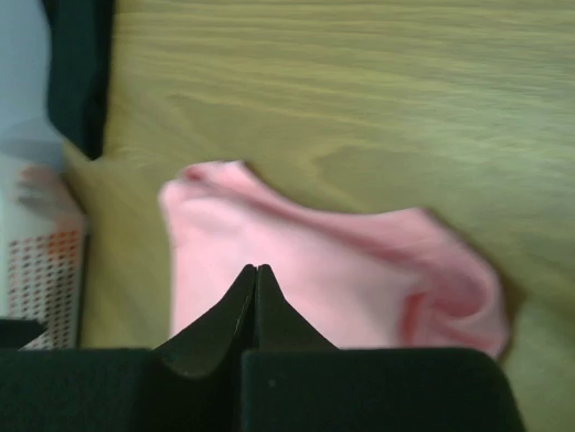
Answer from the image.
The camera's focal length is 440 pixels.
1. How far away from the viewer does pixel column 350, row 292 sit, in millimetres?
Roughly 200 millimetres.
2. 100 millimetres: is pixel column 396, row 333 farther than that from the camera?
Yes
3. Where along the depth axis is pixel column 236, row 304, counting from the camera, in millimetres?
Roughly 106 millimetres from the viewpoint.
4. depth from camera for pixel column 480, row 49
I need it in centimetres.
Its depth is about 16.0 centimetres.
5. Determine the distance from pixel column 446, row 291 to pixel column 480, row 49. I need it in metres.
About 0.091 metres.
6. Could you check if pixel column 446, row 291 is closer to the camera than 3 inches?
No
